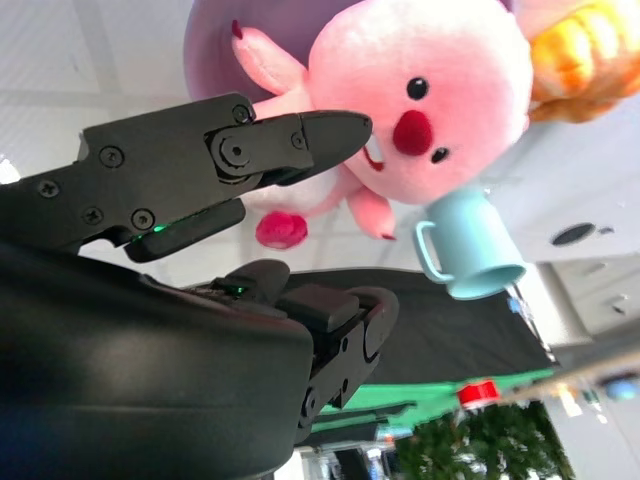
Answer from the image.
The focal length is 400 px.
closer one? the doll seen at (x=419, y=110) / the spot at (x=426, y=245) the doll seen at (x=419, y=110)
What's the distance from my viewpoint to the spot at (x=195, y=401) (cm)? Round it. 7 centimetres
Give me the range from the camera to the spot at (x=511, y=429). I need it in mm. 3541 millimetres
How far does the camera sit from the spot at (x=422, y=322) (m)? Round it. 0.88 metres
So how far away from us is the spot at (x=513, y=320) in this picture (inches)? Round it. 38 inches
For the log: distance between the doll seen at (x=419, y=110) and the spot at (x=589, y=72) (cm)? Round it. 14 centimetres
